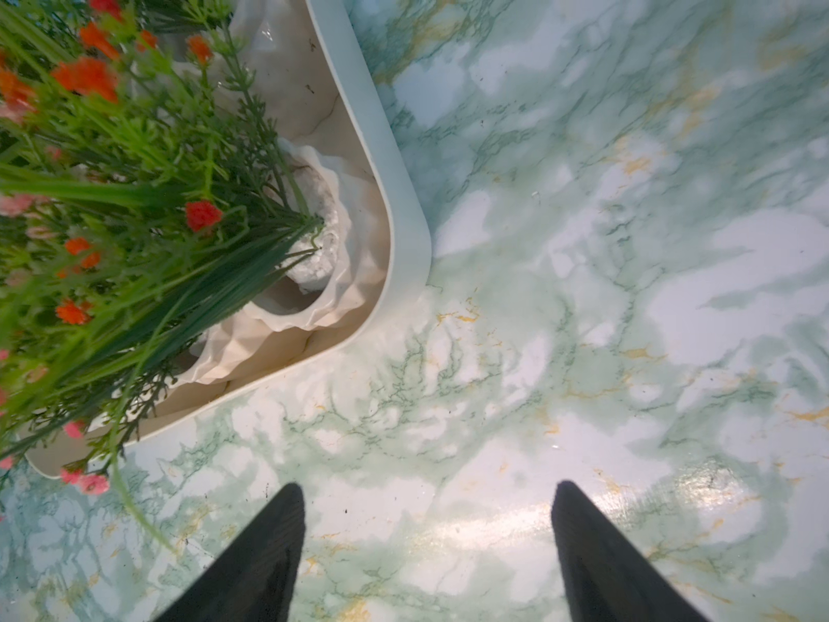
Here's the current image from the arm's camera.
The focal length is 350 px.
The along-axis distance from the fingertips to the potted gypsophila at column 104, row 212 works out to 44 millimetres.
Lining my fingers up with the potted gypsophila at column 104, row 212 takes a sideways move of 98 millimetres left.
